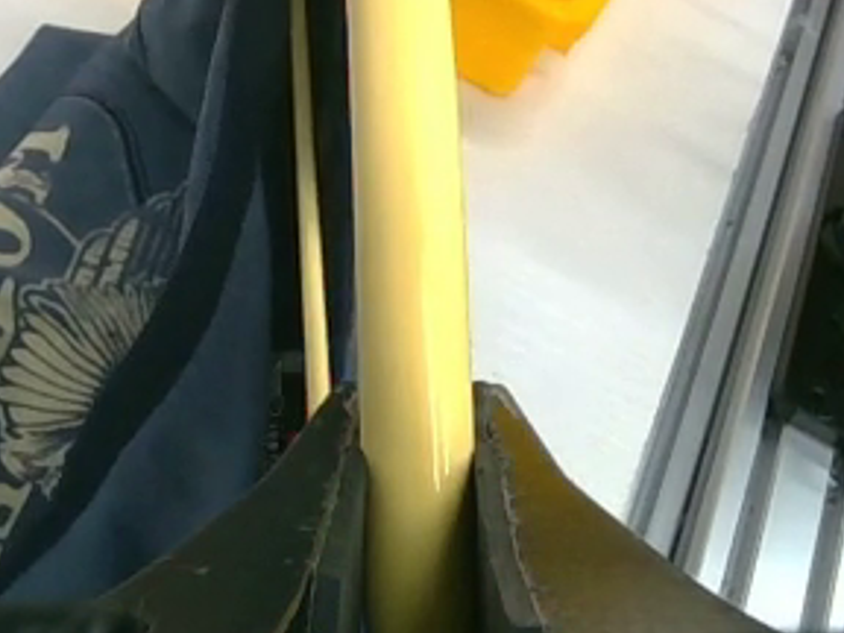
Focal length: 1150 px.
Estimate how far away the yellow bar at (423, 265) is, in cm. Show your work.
Real span ~ 1.1 cm
Opposite edges: (358, 268), (464, 264)
Apparent span = sqrt((464 - 358)**2 + (268 - 264)**2) = 106 px
Depth = focal length * real span / apparent span = 1150 * 1.1 / 106 = 11.9 cm
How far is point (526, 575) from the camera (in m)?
0.086
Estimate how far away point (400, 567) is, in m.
0.107
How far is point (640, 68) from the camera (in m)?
0.531
